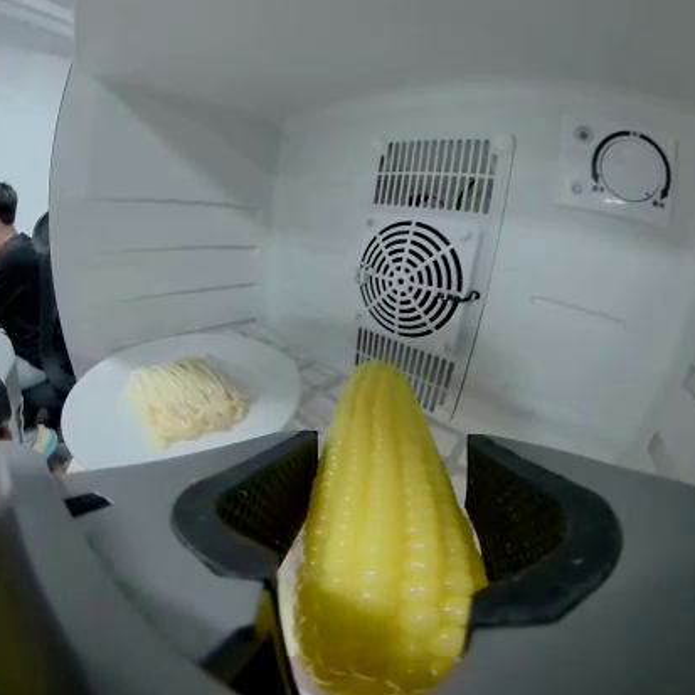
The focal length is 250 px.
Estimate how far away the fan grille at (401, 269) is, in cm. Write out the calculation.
True size: about 7.9 cm
Opposite edges: (372, 238), (450, 322)
Apparent size = sqrt((450 - 372)^2 + (322 - 238)^2) = 115 px
Depth = focal length * true size / apparent size = 250 * 7.9 / 115 = 17.2 cm
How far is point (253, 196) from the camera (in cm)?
22.6
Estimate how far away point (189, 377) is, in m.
0.129
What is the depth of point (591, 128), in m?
0.093
